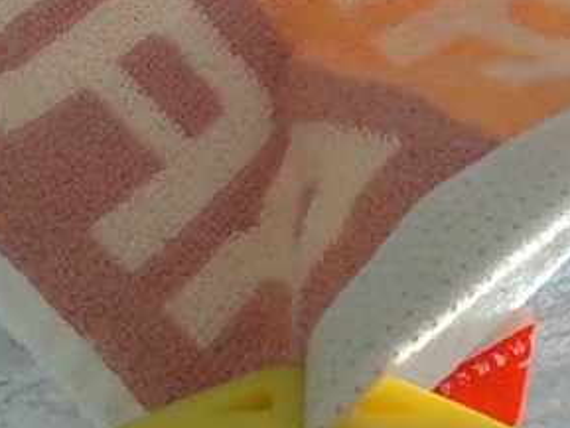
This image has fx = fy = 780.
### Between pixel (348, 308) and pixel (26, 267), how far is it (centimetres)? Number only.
6.2

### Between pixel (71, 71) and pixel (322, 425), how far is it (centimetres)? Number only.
7.5

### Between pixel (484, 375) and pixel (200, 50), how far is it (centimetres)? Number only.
8.0

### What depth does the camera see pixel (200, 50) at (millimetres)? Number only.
128

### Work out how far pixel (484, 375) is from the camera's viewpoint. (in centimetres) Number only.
14.9

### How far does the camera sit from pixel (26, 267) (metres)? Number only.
0.125

